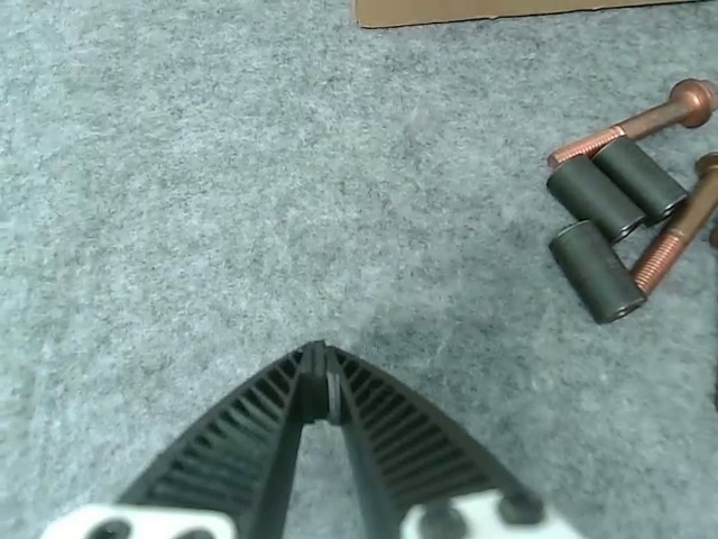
what's the gap in depth from the long bolt located at (645,122) to the point at (333,49)

3.5 cm

Which has more distance from the camera: the point at (649,99) or the point at (235,262)?

the point at (649,99)

Determine whether the point at (576,401) is positioned farther from the camera than the point at (522,501). Answer yes or no.

yes

Tell which is farther away: the point at (102,245) or the point at (353,489).

the point at (102,245)

